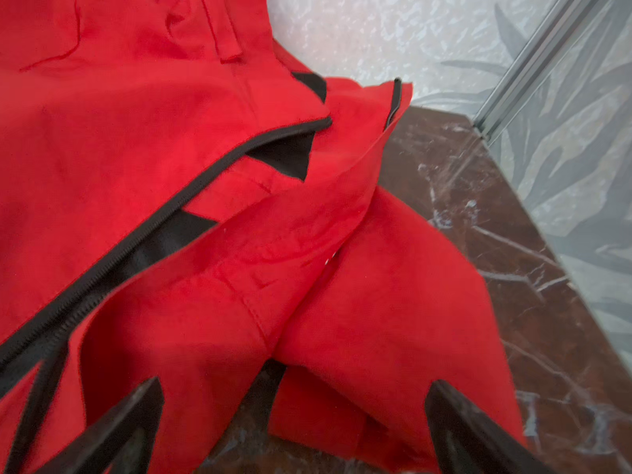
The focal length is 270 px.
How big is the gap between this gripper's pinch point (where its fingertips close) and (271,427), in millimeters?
57

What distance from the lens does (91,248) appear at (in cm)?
13.9

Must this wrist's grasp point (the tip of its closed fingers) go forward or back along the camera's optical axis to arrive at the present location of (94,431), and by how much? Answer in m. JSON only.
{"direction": "back", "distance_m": 0.030}

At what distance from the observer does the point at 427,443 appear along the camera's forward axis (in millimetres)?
118

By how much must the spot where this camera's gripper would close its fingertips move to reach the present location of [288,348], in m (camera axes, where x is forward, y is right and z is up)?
(0.046, -0.004, -0.004)

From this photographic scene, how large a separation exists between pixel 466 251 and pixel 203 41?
29.7 cm

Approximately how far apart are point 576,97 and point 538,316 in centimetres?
28.2

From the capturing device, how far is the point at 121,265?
0.140 meters

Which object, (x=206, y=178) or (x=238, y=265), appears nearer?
(x=238, y=265)

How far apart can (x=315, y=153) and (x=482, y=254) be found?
6.89 inches

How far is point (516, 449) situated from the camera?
2.62 inches

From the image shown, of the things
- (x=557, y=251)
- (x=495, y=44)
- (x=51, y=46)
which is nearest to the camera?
(x=51, y=46)

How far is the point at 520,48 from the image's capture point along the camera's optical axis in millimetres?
395

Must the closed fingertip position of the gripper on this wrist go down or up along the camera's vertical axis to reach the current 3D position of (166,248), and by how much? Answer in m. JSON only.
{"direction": "up", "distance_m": 0.045}

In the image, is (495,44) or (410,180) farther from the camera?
(495,44)

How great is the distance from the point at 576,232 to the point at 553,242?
0.081 ft

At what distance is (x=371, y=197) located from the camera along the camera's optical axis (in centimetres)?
18.4

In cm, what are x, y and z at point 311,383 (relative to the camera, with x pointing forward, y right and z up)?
(13.8, -0.3, -7.1)

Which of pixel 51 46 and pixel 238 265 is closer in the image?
pixel 238 265

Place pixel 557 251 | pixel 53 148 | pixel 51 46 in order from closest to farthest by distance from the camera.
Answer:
pixel 53 148 → pixel 51 46 → pixel 557 251

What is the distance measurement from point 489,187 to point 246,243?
0.987 feet

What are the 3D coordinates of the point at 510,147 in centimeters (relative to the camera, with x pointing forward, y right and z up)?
(43.2, 28.9, 12.5)

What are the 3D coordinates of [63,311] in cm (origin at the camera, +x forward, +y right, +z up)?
(12.0, -12.6, -3.5)

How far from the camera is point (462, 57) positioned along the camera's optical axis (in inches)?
15.66

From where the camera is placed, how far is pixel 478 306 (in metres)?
0.151

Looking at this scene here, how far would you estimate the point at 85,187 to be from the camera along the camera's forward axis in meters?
0.142

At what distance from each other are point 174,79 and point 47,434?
0.195m
